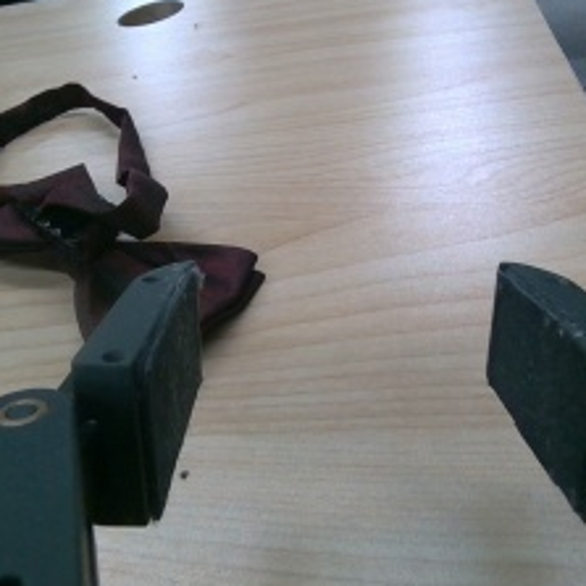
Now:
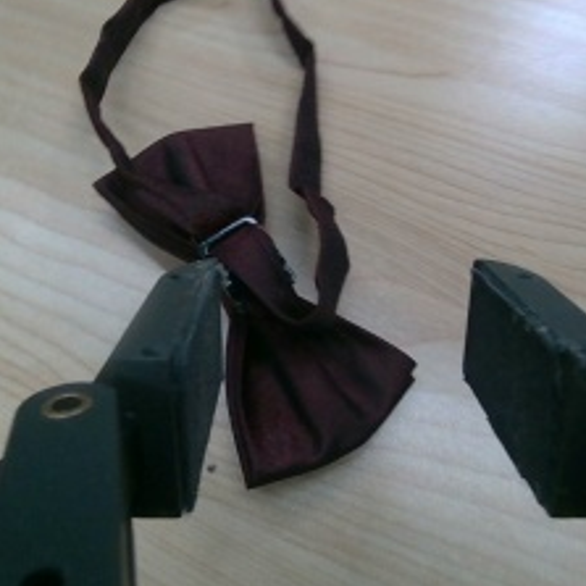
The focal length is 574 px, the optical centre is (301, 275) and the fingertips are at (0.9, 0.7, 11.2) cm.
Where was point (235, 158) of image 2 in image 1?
[71, 188]
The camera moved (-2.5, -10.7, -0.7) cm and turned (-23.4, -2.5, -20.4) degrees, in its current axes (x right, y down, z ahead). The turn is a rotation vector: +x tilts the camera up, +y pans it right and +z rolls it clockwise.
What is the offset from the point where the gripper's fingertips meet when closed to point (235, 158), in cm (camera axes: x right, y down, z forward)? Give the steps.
In image 1: (71, 188)
Lens distortion: small
Corrected for the turn = (71, 188) rotated by (23.4, 2.5, 20.4) degrees = (156, -166)
Disparity in y = -166 - 158 = -324 px
Pixels from centre = -166 - 275 = -441 px
Depth = (focal length * move down - pixels from centre * move ahead) / disparity = (574 * (-10.7) - (-441) * (-0.7)) / (-324) = (-6141.8 - 308.7) / (-324) = -6450.5 / (-324) = 19.9 cm
Right of the camera = (x - centre x) * depth / focal length = (235 - 301) * 19.9 / 574 = -2.3 cm
Down from the camera = (y - centre y) * depth / focal length = (158 - 275) * 19.9 / 574 = -4.1 cm
Offset = (right, down, depth) - fingertips = (-2.3, -4.1, 19.9) - (0.9, 0.7, 11.2) = (-3.2, -4.8, 8.7) cm
Would closing now pinch that exact spot? no
